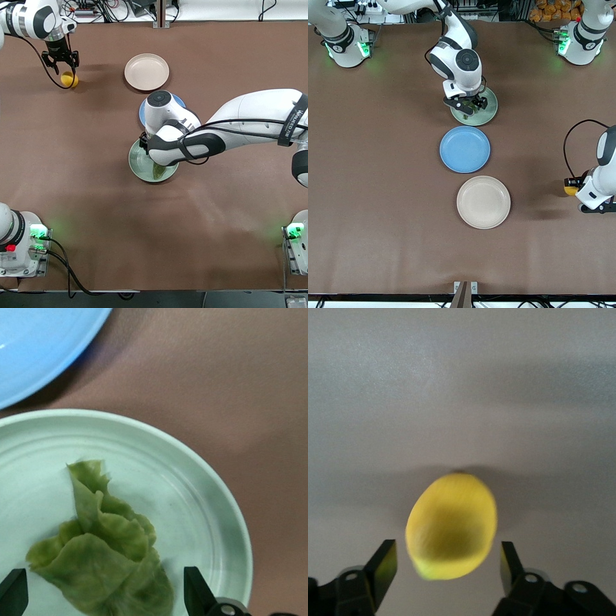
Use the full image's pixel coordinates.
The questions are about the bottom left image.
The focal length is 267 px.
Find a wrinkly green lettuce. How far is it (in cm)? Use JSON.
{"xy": [106, 562], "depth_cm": 12.8}
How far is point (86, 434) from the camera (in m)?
0.133
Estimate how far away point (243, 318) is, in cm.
13.8
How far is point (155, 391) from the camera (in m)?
0.145
